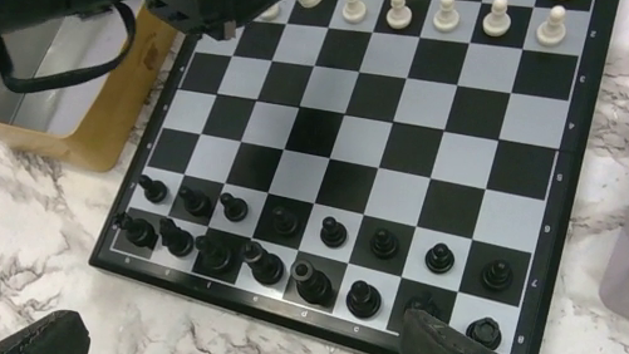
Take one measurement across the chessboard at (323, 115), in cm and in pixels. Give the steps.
Actual size: about 27.8 cm
Endpoints: (169, 80), (579, 173)
Size in pixels = sqrt((579 - 169)^2 + (173 - 80)^2) = 420 px
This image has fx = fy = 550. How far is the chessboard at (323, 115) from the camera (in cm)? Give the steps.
Depth = focal length * actual size / size in pixels = 550 * 27.8 / 420 = 36.4 cm
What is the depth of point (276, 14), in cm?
39.3
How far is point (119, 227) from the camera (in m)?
0.347
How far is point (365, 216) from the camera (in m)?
0.329
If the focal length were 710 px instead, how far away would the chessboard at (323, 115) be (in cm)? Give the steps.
Depth = focal length * actual size / size in pixels = 710 * 27.8 / 420 = 47.0 cm
